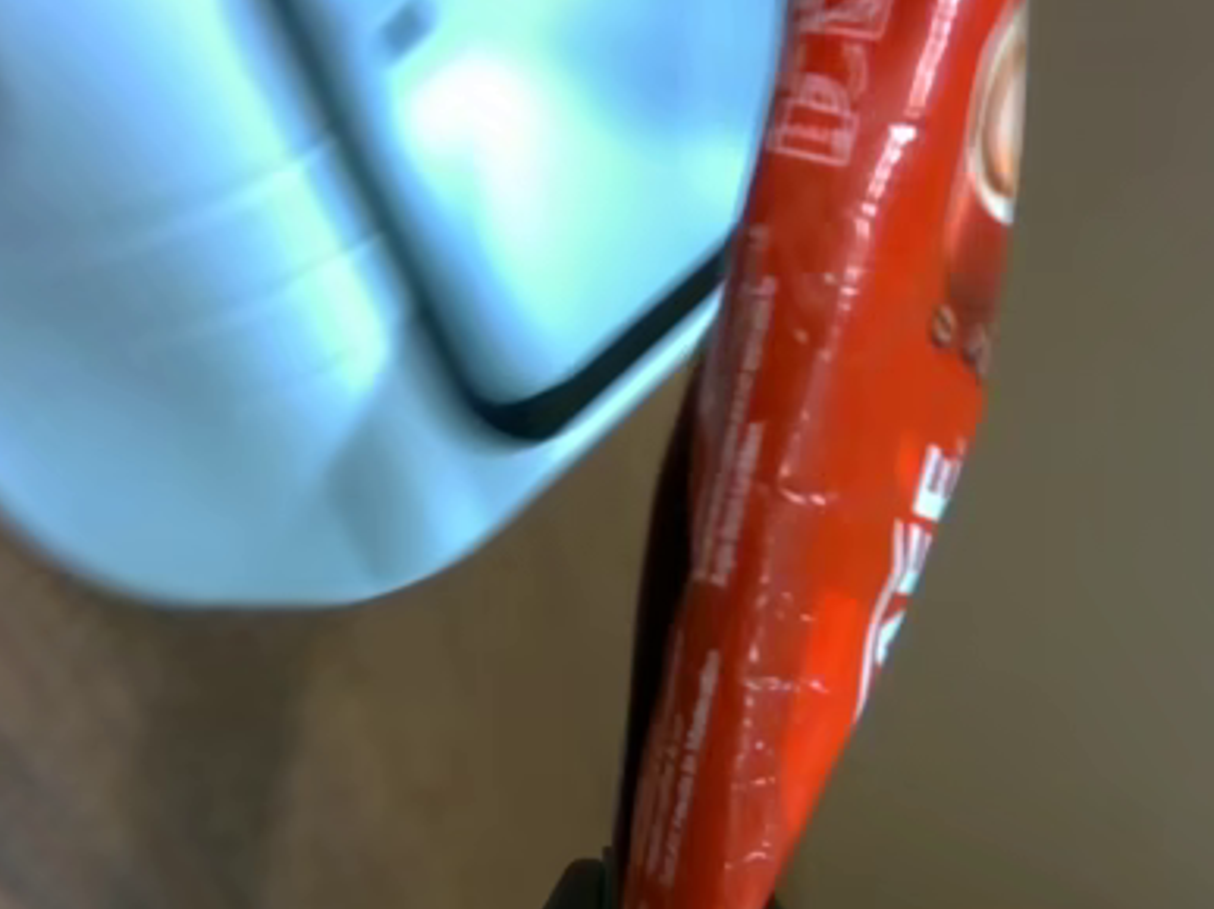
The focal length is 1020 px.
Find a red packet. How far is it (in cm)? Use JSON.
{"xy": [845, 362], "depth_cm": 6.2}
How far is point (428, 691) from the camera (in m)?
0.233
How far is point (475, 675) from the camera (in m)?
0.250
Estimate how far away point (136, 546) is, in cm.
13.4
